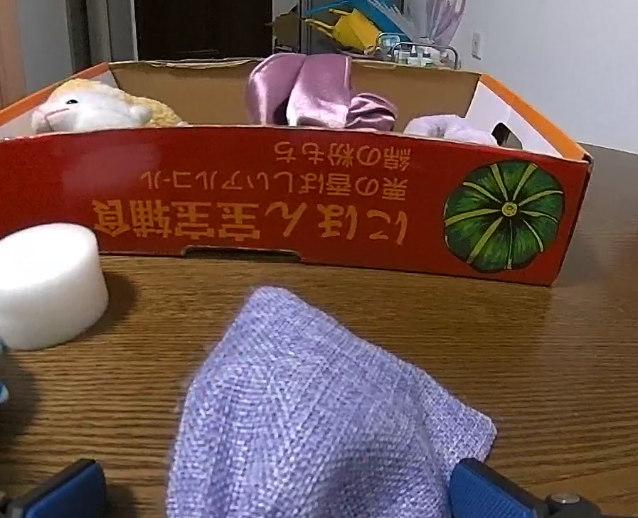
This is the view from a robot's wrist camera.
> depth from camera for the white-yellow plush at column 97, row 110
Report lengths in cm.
About 25.6cm from the camera.
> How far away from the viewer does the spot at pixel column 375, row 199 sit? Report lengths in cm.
24.0cm from the camera.
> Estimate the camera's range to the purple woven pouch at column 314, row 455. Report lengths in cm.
Its depth is about 10.7cm.
